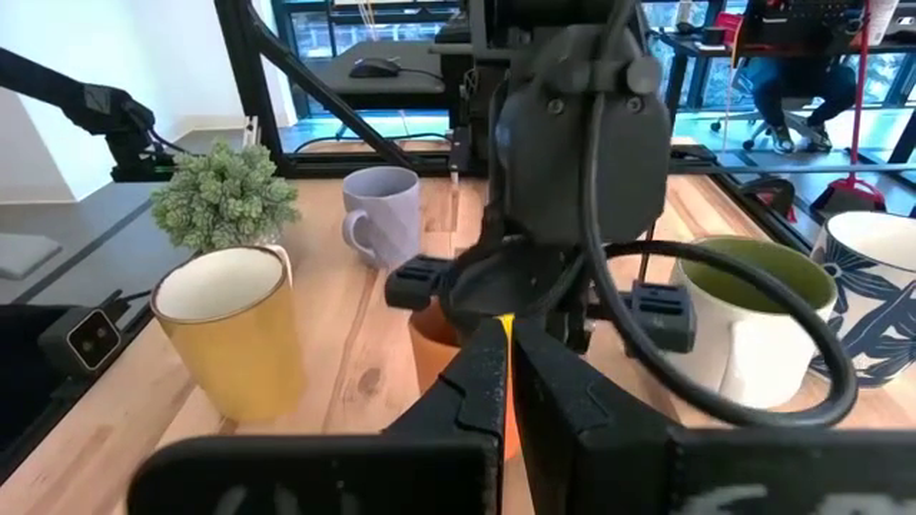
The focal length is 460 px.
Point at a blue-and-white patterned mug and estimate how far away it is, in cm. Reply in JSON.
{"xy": [863, 252], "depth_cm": 30.0}
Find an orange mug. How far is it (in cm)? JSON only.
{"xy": [434, 335], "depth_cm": 27.4}
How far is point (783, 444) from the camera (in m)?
0.035
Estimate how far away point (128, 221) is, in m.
2.326
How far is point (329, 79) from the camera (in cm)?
110.2
